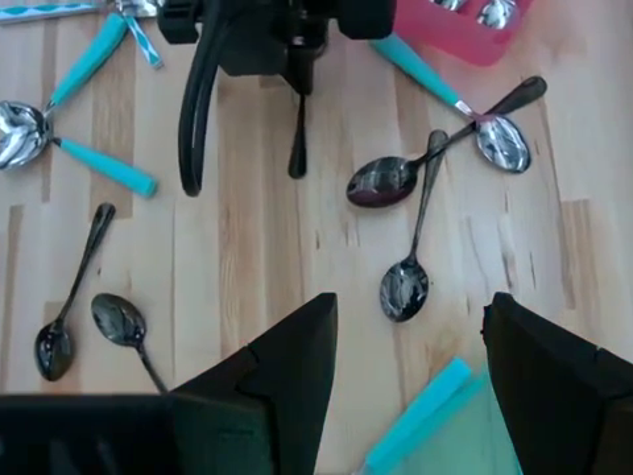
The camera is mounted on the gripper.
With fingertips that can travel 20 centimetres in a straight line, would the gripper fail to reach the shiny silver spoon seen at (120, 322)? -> yes
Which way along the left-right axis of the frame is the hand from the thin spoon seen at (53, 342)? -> right
